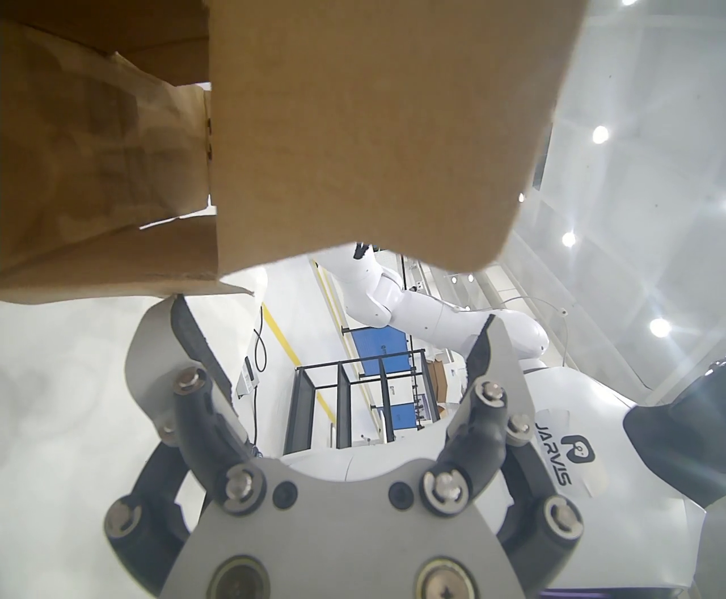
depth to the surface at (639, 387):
333 centimetres.
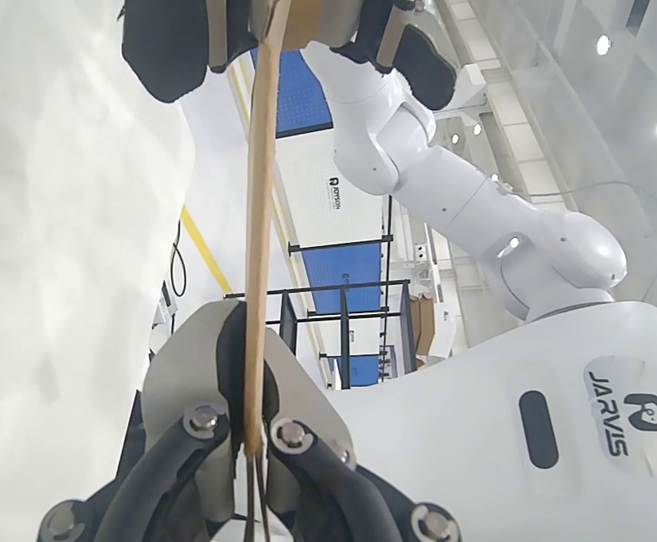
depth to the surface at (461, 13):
589 centimetres.
